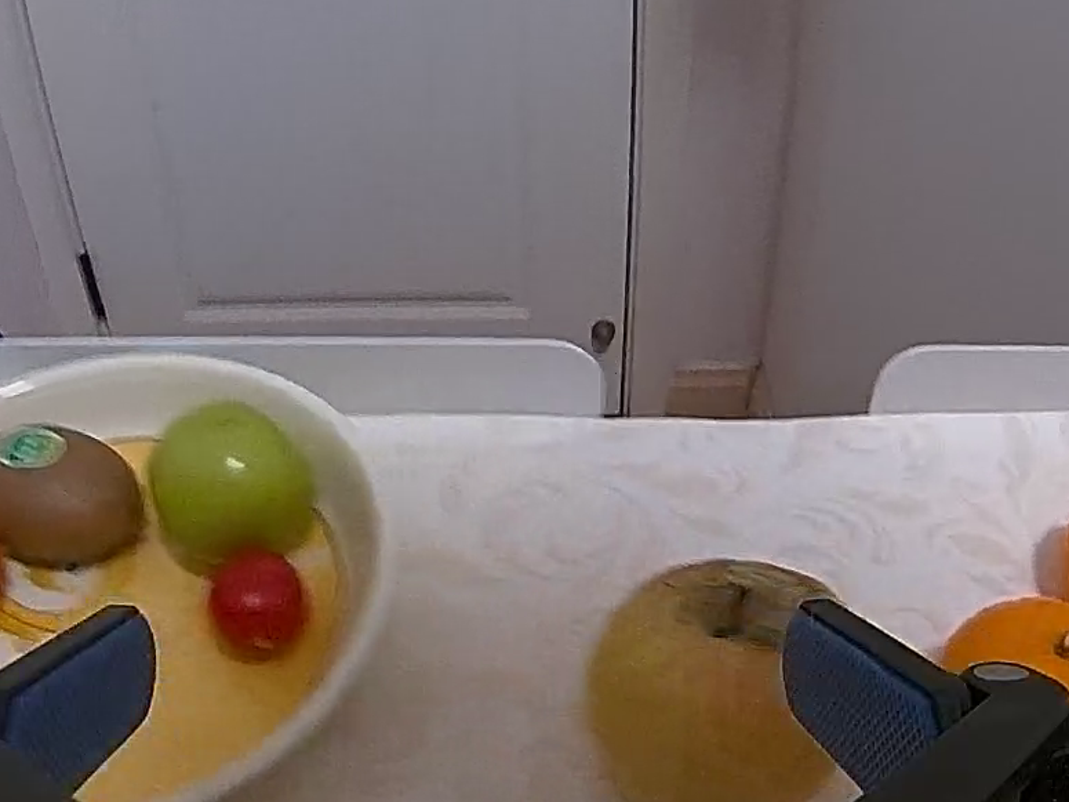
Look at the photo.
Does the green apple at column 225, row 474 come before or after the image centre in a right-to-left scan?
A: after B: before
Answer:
A: after
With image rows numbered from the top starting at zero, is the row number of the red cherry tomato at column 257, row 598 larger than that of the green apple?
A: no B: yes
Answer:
B: yes
